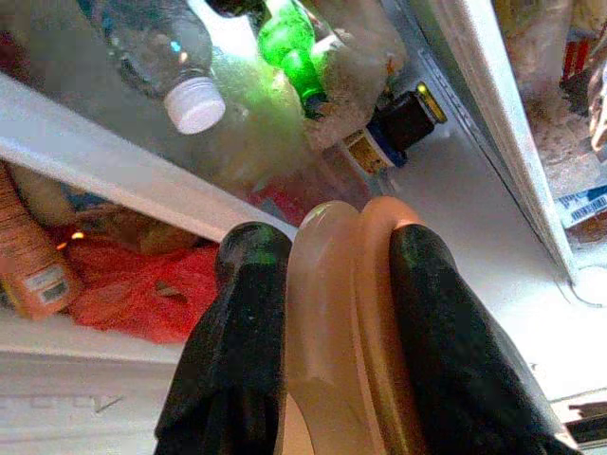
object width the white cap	3 cm
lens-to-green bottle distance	42 cm
